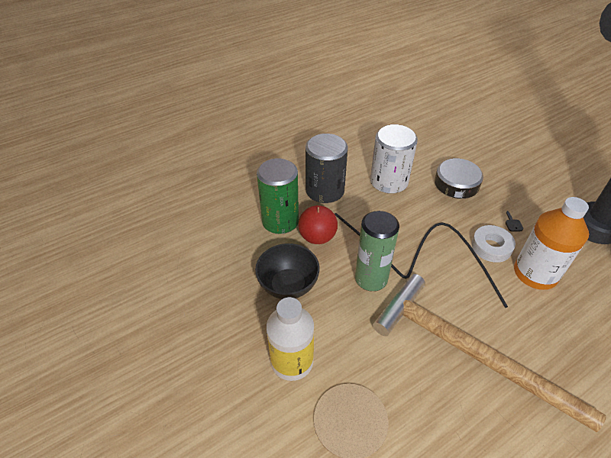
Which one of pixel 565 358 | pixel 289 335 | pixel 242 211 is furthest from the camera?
pixel 242 211

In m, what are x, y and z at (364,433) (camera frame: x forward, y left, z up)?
(0.581, -0.074, -0.257)

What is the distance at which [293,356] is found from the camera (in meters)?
0.580

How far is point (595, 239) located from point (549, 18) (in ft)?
3.020

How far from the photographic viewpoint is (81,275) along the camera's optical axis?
0.754 meters

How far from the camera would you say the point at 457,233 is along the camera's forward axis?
80.7 centimetres

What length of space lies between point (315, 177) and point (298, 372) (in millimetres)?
348

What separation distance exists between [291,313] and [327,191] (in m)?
0.338

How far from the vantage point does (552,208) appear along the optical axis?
0.852 metres

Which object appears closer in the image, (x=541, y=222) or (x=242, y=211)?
(x=541, y=222)

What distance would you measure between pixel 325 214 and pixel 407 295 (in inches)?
7.25

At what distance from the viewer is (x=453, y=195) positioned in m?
0.862

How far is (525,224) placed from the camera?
0.826 m

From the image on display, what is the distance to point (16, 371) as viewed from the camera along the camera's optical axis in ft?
2.112

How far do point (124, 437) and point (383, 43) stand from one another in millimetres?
1140

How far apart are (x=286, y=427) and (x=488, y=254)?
42.4 centimetres

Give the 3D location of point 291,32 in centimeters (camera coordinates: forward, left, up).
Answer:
(134.0, 4.1, 56.8)

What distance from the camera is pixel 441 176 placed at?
0.864m

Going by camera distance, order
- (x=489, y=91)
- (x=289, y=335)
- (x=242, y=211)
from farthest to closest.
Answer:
(x=489, y=91) > (x=242, y=211) > (x=289, y=335)

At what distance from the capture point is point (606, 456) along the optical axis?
565 mm

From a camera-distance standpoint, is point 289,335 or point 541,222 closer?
point 289,335

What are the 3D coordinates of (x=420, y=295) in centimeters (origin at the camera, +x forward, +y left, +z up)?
(72.6, -18.0, -10.3)
